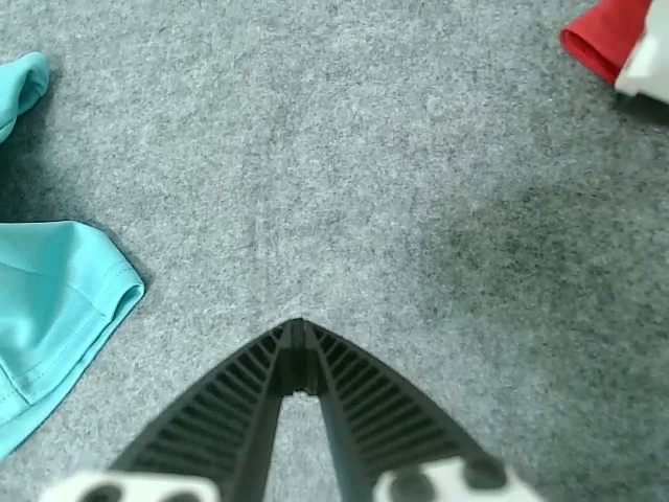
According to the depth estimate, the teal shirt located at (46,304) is 25 cm from the camera.
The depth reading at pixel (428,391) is 21 cm.
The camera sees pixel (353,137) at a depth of 24 cm.
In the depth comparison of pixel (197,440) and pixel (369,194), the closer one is pixel (197,440).
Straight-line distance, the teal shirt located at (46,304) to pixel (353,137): 19 cm.
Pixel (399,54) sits 24 cm from the camera.
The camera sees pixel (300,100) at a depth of 25 cm.
